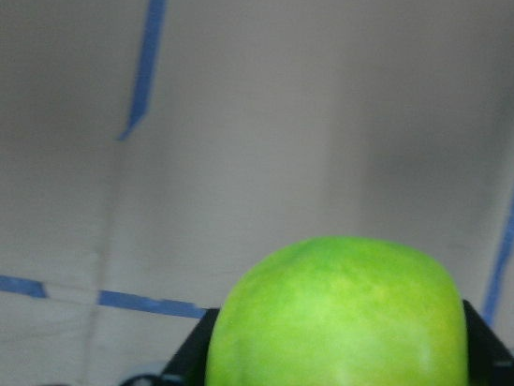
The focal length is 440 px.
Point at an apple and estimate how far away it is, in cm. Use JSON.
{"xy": [333, 310], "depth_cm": 12.8}
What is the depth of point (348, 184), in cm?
26.8
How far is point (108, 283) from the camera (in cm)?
26.8
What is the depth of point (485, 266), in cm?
28.2
